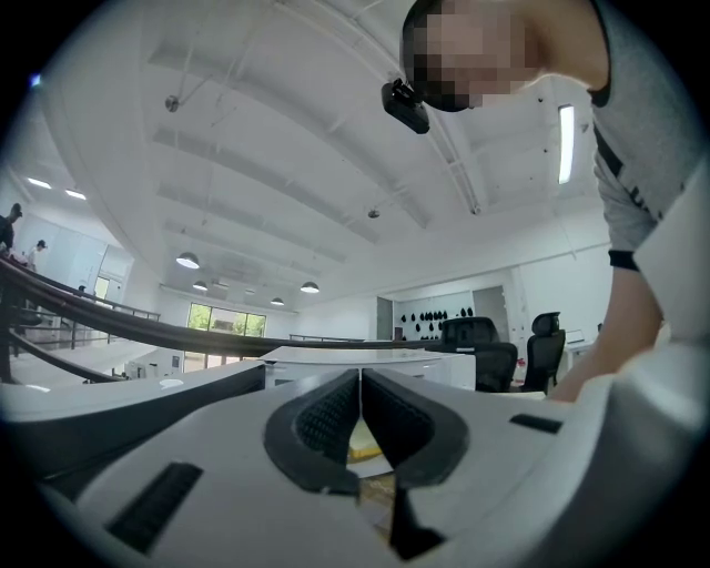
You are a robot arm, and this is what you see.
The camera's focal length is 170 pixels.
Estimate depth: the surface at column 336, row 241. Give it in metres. Approx. 4.945 metres
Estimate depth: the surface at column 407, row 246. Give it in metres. Approx. 4.105 metres
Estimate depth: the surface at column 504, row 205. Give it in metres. Approx. 2.577 metres
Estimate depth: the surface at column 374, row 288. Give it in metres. Approx. 4.580 metres
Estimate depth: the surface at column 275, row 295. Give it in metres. Approx. 6.741 metres
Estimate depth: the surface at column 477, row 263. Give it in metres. Approx. 2.933 metres
